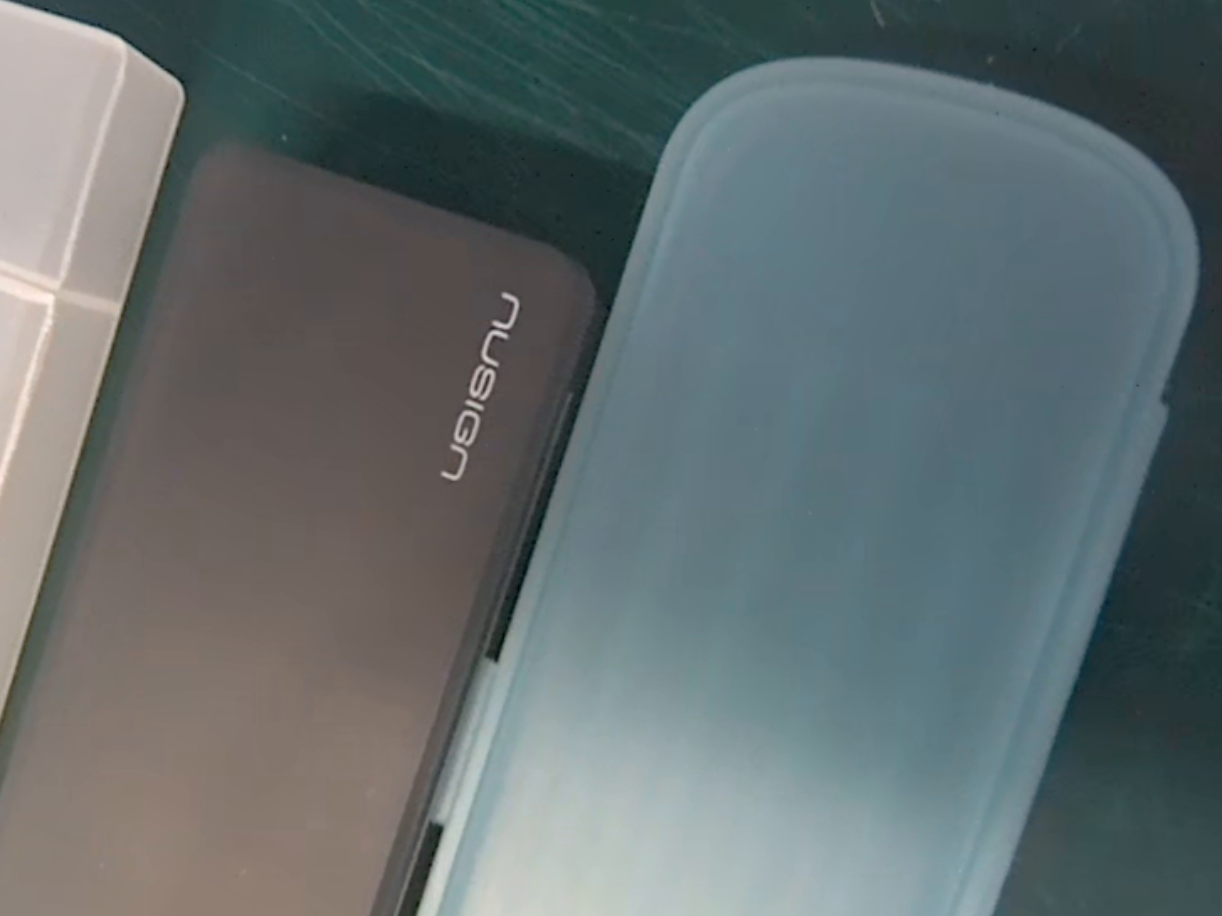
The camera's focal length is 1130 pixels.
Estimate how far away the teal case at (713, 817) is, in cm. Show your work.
Actual span ≈ 7.6 cm
Edge pixels: (470, 733), (989, 913)
Apparent span = sqrt((989 - 470)^2 + (913 - 733)^2) = 549 px
Distance = focal length * actual span / apparent span = 1130 * 7.6 / 549 = 15.6 cm
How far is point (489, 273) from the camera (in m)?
0.17
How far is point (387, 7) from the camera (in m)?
0.20
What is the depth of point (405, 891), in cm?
17.4
